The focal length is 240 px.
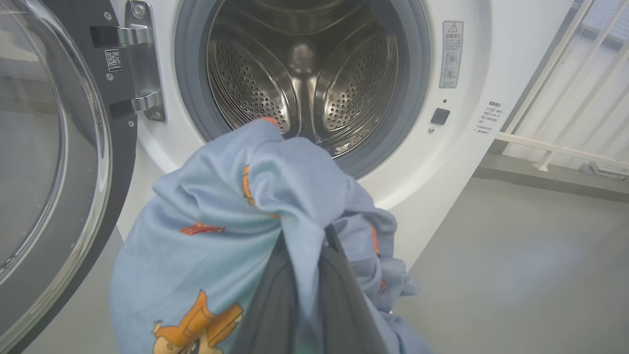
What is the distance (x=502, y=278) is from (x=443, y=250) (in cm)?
18.0

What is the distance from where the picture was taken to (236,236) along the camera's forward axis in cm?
8.7

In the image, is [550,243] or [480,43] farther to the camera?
[550,243]

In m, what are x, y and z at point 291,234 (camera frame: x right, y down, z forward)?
(-0.006, 0.019, 0.072)

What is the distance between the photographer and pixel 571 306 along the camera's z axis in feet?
2.114

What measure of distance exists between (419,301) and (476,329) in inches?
5.61

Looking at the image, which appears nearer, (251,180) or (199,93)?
(251,180)

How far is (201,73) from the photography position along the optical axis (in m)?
0.311

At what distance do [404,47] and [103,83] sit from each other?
34.3cm

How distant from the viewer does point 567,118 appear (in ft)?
3.534

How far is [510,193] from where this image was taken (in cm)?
115.4

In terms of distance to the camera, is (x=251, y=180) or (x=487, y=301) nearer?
(x=251, y=180)

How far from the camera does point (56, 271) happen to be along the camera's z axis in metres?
0.164

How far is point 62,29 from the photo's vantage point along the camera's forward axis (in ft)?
0.594

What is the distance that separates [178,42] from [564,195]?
1.862 m

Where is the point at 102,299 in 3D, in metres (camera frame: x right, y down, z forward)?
(-0.423, 0.262, 0.461)

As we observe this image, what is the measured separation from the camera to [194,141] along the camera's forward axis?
1.153ft

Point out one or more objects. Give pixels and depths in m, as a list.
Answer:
- light blue bear-print garment (221, 211): 0.087 m
- hinge (140, 63): 0.279 m
